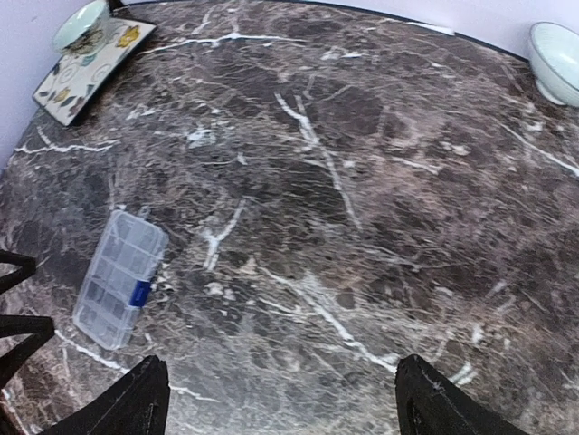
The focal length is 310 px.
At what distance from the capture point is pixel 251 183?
0.283 meters

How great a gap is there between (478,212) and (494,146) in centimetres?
7.5

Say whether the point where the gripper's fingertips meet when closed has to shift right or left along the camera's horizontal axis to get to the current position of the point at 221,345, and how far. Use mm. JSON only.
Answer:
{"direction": "left", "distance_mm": 51}

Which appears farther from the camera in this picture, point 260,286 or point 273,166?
point 273,166

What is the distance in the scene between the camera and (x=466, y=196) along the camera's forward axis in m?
0.239

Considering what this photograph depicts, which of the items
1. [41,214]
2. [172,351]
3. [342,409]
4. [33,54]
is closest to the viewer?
[342,409]

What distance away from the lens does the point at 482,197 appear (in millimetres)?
235

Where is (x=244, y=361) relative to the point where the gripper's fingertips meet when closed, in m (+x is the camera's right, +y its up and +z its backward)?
(-0.030, -0.065, -0.141)

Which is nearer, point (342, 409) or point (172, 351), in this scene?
point (342, 409)

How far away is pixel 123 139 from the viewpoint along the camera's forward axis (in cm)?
34.0

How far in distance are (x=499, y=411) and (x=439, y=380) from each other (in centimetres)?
20.5

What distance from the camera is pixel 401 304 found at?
0.225 meters

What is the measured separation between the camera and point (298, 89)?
1.010 feet

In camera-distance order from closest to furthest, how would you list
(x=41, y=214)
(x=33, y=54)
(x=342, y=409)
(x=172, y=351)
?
(x=342, y=409) < (x=172, y=351) < (x=41, y=214) < (x=33, y=54)

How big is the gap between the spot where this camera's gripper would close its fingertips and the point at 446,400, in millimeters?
53

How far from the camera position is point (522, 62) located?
0.876 feet

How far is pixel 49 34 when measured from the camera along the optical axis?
16.61 inches

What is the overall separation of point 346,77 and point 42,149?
1.483ft

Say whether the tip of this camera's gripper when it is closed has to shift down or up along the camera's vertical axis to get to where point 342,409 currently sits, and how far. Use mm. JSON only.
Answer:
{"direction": "down", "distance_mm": 97}

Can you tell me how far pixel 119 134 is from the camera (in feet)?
1.128

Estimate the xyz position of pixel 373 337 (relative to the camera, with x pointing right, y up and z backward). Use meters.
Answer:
(0.071, -0.092, -0.222)

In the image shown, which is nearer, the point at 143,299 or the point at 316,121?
the point at 143,299

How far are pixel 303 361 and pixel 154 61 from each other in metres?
0.418

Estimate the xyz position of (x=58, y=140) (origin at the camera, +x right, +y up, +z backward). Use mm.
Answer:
(-336, 116, -376)

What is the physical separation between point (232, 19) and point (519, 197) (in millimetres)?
414

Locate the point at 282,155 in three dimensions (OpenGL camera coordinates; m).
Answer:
(0.002, 0.058, -0.286)

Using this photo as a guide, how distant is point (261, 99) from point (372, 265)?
0.666ft
